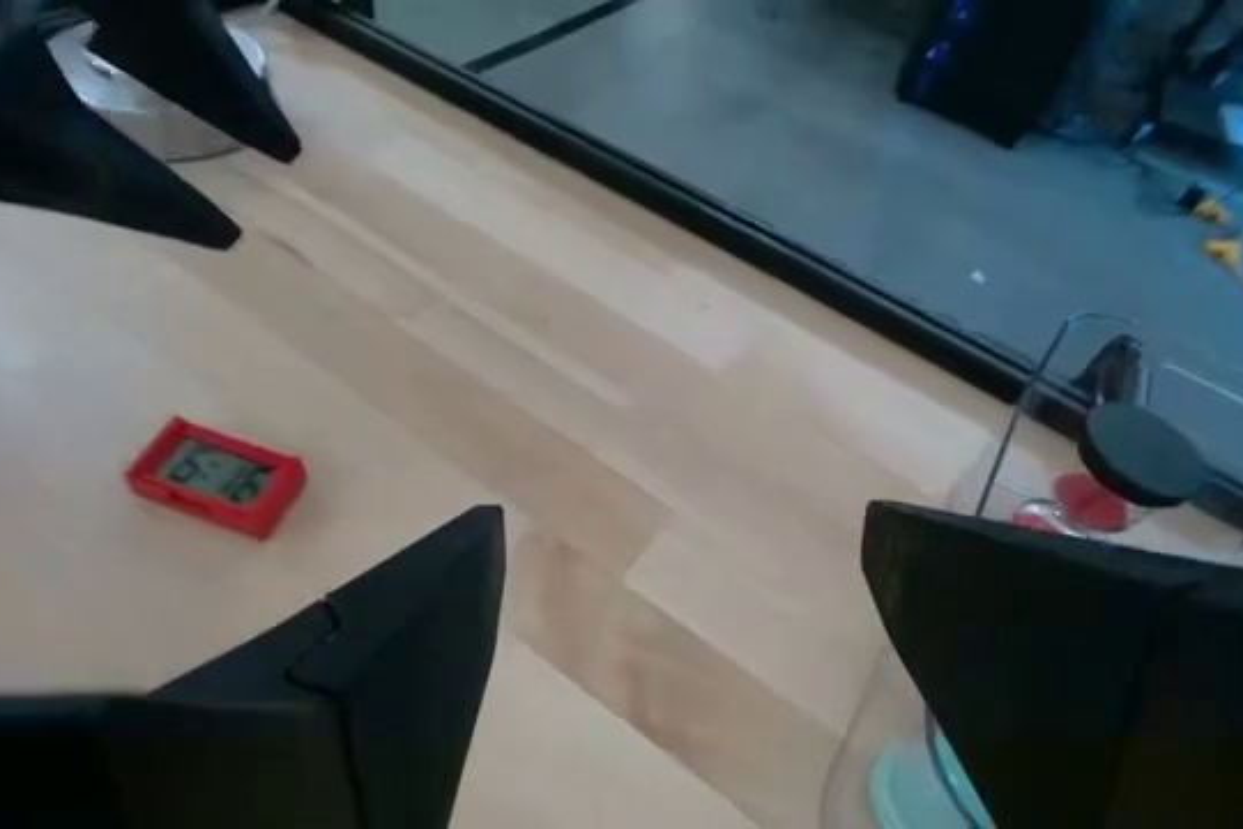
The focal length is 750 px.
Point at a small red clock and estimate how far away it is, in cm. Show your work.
Location: (203, 473)
Opposite edges: (144, 450), (292, 503)
Size in pixels = sqrt((292 - 144)^2 + (503 - 450)^2) = 157 px
True size: about 6.6 cm
Distance from the camera = focal length * true size / size in pixels = 750 * 6.6 / 157 = 31.5 cm
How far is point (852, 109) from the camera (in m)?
2.585
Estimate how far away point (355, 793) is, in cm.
6.1
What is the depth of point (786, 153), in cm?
231.3
